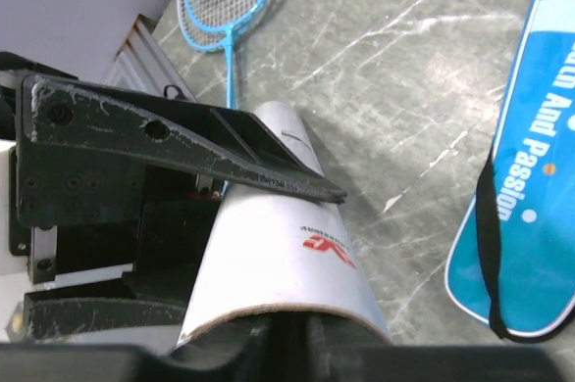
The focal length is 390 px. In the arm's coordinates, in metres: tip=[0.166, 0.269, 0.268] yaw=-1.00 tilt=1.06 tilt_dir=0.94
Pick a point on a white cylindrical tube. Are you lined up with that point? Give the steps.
White cylindrical tube: at (279, 254)
Spot straight below the gripper: (451, 270)
Offset right in the picture ≈ 0.015 m, ignoring height (the point only appears left of the landing spot because of the viewpoint)
Offset up in the picture ≈ 0.010 m
Picture right, in the arm's axes = (cos(yaw), sin(yaw)) = (cos(-1.00), sin(-1.00)) = (0.540, -0.841)
Picture up, in the arm's axes = (-sin(yaw), cos(yaw)) = (0.841, 0.540)
Move = offset right × picture right + offset up × picture up = 0.015 × (0.540, -0.841) + 0.010 × (0.841, 0.540) = (0.017, -0.007) m
Goal = tip + move = (0.166, 0.269) + (0.017, -0.007) = (0.183, 0.262) m
Distance to move = √(0.017² + (-0.007)²) = 0.018 m
Lined up (within 0.02 m)? 0.018 < 0.02, so yes
